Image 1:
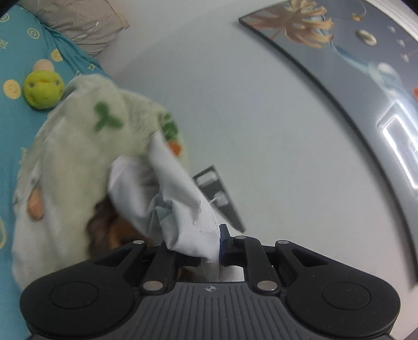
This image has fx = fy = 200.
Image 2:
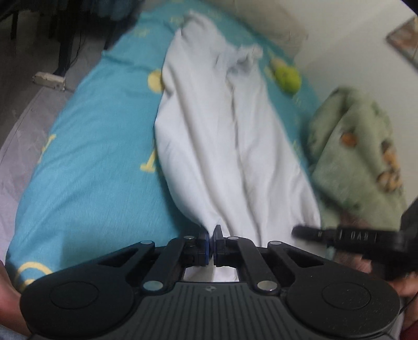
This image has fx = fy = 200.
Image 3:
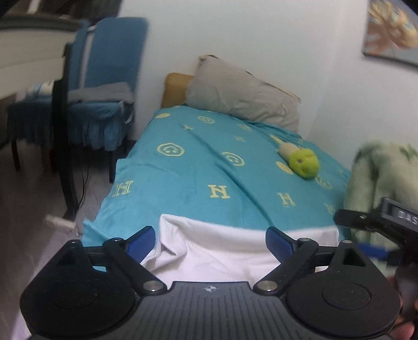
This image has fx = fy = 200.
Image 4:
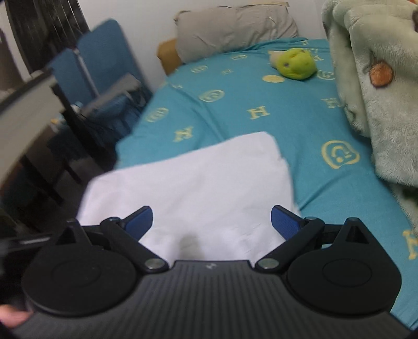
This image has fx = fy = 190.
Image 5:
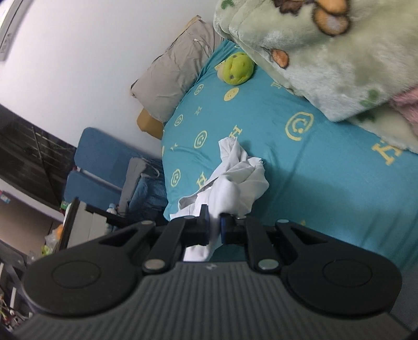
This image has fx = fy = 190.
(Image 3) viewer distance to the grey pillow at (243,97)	98.8 cm.
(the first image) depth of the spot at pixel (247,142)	70.0 cm.
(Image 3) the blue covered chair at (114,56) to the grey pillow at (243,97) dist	83.8 cm.
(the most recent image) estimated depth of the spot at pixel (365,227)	19.3 cm.
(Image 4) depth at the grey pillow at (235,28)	84.1 cm.
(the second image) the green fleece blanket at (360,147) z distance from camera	39.8 cm.
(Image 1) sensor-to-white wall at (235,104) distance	74.5 cm.
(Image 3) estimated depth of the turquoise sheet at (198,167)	48.6 cm.
